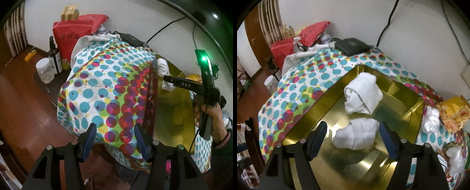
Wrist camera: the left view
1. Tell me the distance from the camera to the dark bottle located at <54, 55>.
Approximately 28.1 centimetres
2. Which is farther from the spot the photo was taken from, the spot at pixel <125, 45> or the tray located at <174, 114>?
The spot at pixel <125, 45>
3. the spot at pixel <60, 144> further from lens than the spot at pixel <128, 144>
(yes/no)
Yes
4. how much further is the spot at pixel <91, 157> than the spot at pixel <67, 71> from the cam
Approximately 25.9 centimetres
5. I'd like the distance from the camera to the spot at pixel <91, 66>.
Approximately 24.5 centimetres
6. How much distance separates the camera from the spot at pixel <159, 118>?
Approximately 21.4 centimetres
